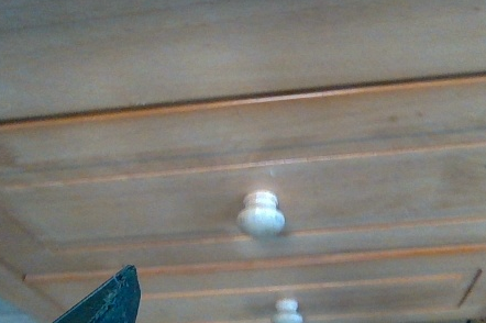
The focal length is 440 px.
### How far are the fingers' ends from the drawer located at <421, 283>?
25.8 cm.

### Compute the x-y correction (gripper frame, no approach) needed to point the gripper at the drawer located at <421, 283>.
10.3 cm right, 16.4 cm down.

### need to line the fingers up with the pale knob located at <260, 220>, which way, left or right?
Left.

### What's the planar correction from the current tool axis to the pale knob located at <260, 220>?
1.6 cm left, 6.1 cm down.

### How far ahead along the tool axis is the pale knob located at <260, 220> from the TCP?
10.8 cm.

